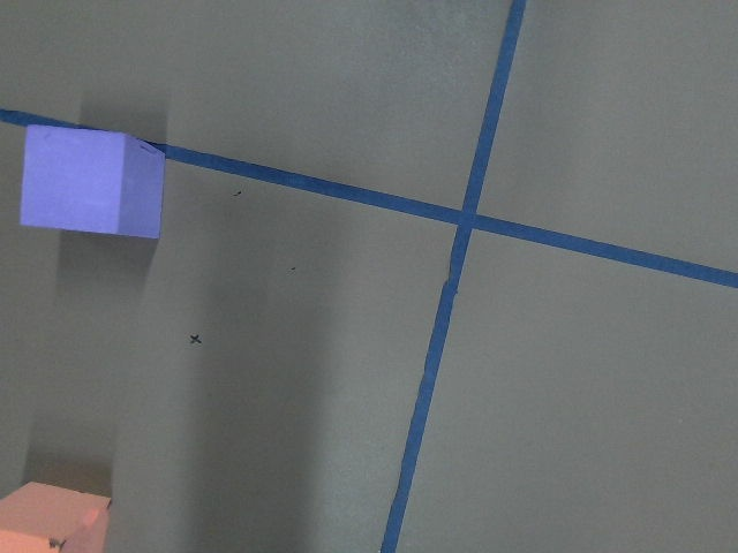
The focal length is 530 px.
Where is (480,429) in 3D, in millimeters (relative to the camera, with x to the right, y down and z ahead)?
(77, 109, 376)

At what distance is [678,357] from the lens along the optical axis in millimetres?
374

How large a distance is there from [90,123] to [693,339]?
1.472ft

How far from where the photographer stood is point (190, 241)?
374 millimetres

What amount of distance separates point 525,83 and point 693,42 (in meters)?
0.121

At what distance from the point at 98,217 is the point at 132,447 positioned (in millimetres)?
169

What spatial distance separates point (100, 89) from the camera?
372 millimetres

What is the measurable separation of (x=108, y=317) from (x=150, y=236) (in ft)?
0.220

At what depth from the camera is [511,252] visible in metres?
0.373

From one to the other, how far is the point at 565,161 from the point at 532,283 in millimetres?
88

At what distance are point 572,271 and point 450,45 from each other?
7.04 inches

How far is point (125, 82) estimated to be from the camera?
0.372 metres

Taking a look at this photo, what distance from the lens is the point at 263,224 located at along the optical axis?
374 millimetres

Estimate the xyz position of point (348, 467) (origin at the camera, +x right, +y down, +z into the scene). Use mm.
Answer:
(-15, 136, 377)

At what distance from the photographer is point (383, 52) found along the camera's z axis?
370 mm

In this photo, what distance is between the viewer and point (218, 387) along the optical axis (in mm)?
376

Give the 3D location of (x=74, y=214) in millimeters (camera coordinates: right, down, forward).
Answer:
(-175, -35, 315)

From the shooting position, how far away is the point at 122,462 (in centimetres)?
37.8
